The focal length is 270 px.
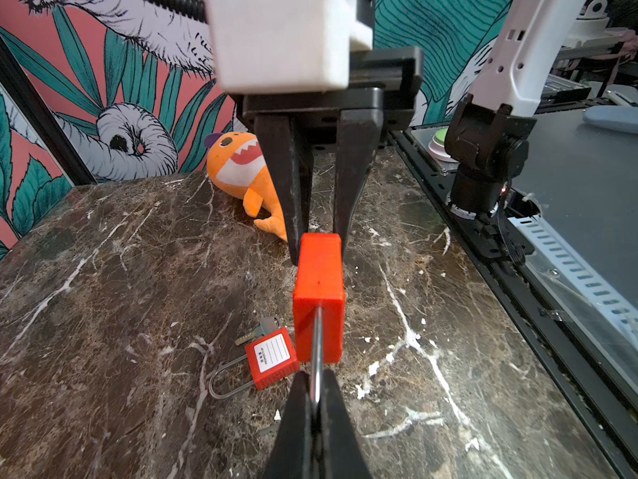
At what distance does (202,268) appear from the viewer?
0.381m

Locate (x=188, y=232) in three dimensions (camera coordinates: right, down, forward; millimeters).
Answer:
(-215, -11, 438)

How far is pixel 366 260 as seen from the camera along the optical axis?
1.217 feet

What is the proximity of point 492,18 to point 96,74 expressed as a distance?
0.801m

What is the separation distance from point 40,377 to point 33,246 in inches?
10.52

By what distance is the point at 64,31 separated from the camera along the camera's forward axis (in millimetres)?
465

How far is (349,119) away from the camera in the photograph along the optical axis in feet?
0.409

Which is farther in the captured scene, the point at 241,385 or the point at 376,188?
the point at 376,188

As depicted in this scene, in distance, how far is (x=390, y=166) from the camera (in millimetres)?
535

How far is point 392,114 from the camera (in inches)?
5.79

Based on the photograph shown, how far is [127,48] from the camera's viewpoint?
49.1 cm

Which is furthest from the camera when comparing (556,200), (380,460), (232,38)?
(556,200)

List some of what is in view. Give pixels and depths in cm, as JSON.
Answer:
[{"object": "shackle", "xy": [316, 353], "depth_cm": 9.1}]

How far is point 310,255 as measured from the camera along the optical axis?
0.124 meters

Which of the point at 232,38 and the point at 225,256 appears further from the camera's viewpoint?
the point at 225,256

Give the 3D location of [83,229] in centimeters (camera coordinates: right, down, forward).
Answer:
(-41.3, -1.6, 46.4)

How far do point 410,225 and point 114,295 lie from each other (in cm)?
42.7

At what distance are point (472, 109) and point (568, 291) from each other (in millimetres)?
225
